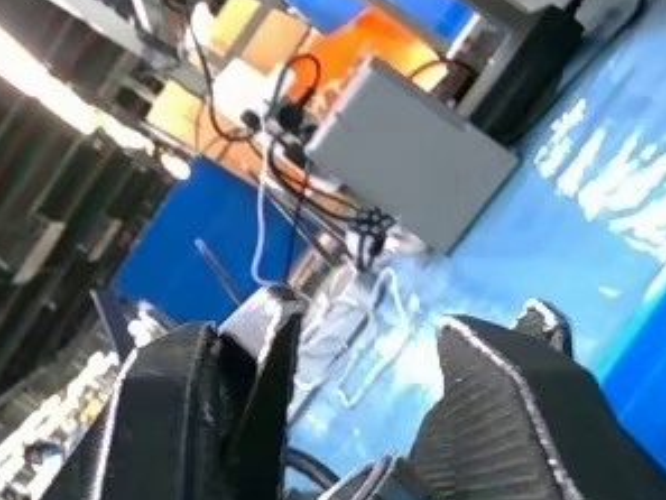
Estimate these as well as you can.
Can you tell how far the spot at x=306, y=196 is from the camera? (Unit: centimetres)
110.7 centimetres

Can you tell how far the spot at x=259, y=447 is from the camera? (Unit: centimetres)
8.8 centimetres

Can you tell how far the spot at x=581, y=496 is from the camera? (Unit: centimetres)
6.7 centimetres

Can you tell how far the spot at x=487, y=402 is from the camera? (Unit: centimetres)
8.4 centimetres

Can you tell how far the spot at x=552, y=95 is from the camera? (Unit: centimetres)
91.0 centimetres

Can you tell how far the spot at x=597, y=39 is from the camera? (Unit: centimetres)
90.4 centimetres

